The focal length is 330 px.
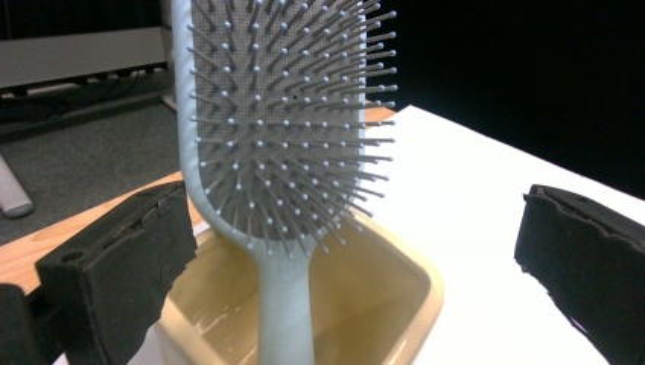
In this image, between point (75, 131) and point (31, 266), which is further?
point (75, 131)

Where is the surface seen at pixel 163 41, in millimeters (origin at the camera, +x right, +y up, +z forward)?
(-700, 621, 1443)

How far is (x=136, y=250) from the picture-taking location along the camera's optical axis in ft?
0.219

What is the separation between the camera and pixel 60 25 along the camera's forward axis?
1298 mm

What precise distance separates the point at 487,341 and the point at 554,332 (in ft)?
0.186

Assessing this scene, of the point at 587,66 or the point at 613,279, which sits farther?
the point at 587,66

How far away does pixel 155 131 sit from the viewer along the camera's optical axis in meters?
1.473

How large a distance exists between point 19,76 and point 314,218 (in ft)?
5.178

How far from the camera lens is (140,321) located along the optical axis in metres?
0.068

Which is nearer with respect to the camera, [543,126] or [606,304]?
[606,304]

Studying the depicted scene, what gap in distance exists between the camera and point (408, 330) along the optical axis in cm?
10.3

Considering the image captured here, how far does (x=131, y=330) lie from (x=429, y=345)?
0.669 feet

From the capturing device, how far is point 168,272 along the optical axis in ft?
0.256

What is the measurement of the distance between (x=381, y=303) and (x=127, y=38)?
5.195ft

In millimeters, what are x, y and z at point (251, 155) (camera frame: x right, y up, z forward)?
(-20, 8, 93)

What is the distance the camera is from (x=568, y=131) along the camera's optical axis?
2.137 feet

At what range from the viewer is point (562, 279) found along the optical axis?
74mm
